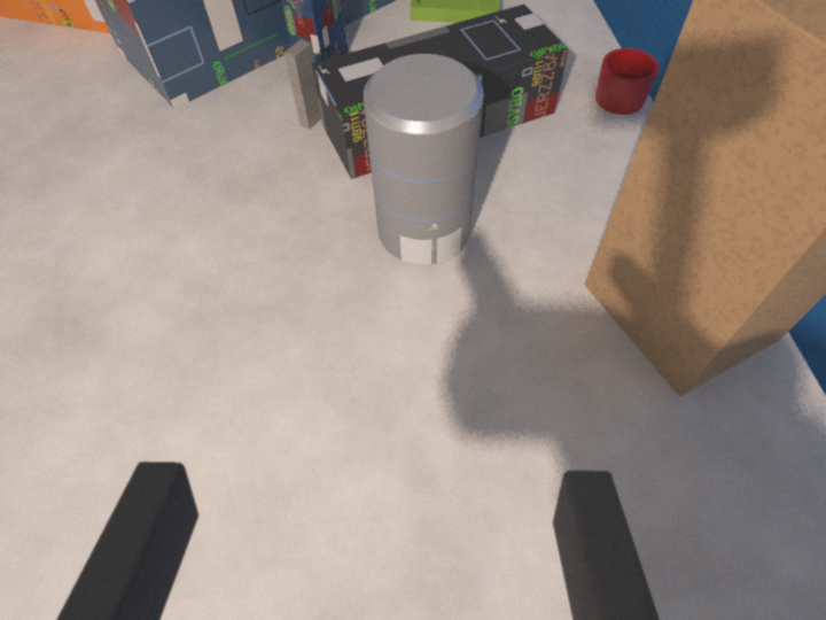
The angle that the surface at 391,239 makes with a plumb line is 0 deg.
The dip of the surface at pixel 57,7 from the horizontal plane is 90 deg.
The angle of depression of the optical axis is 57 deg.
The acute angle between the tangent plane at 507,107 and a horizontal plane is 90 deg.
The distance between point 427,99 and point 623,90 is 0.227 m.
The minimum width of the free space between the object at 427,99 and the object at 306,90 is 0.110 m.
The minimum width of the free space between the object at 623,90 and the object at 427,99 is 0.163 m.
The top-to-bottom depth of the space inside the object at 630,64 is 0.026 m.
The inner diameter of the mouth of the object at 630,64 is 0.037 m.
